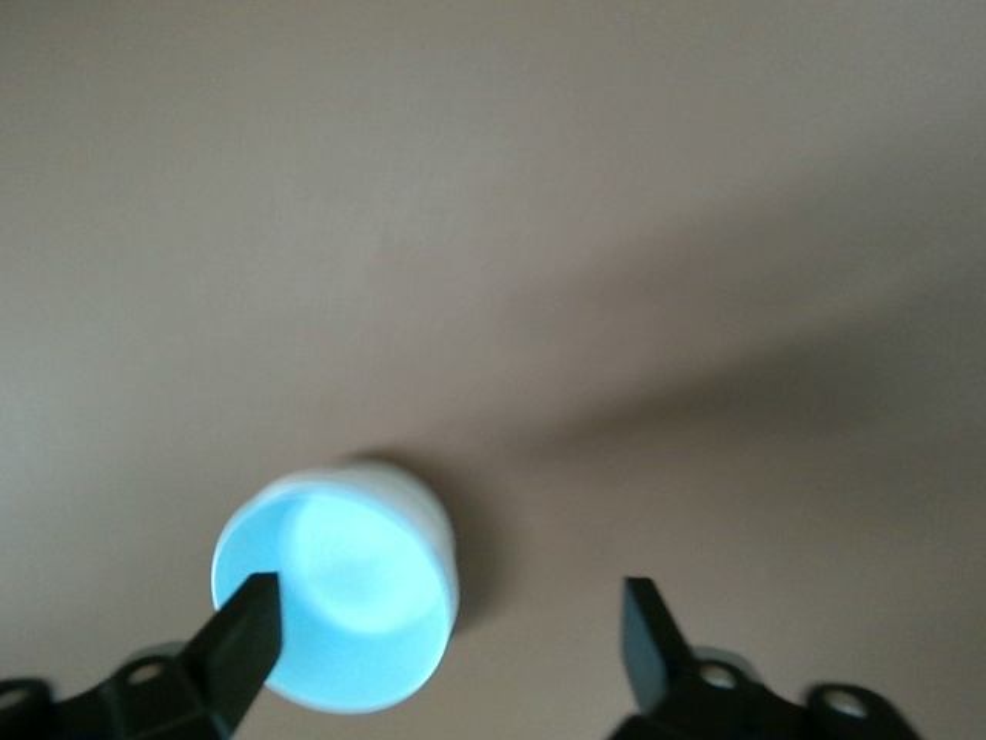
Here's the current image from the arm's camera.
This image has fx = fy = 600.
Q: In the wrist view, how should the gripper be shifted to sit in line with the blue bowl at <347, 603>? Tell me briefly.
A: Roughly 2.6 in left and 3.0 in down.
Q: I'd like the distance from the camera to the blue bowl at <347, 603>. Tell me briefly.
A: Somewhere near 12.2 in.
